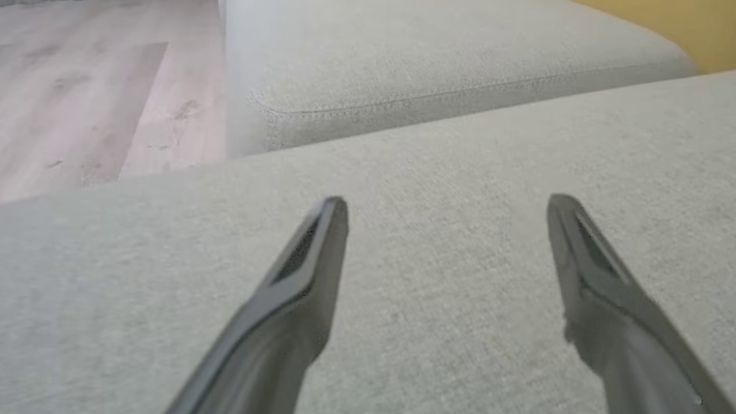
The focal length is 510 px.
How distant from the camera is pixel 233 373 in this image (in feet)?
0.22

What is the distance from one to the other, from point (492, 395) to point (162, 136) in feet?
4.25

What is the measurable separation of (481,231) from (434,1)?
0.57 meters

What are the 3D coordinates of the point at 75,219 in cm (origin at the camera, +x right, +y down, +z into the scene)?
(-13.6, 0.5, 25.8)

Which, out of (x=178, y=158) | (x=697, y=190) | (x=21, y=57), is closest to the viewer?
(x=697, y=190)

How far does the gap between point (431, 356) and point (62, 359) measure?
114 mm

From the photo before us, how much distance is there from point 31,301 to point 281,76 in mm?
374

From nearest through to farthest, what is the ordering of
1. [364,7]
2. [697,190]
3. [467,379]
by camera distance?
[467,379]
[697,190]
[364,7]

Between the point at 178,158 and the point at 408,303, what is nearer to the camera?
the point at 408,303

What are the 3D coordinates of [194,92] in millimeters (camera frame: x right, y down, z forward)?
(-504, -339, 1553)

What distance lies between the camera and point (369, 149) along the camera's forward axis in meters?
0.29

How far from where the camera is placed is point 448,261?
188mm

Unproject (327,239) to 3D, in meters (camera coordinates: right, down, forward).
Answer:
(-0.007, 0.006, 0.091)

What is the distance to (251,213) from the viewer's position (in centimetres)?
24.0

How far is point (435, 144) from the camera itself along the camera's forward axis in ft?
0.95

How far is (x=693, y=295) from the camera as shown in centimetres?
15.7

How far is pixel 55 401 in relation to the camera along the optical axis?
0.520 feet

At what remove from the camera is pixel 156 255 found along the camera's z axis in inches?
8.55

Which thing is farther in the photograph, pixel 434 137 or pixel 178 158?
pixel 178 158

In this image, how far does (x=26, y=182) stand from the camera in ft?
3.77

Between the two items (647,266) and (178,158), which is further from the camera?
(178,158)

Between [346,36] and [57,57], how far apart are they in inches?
71.83

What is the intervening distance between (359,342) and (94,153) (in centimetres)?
126.6
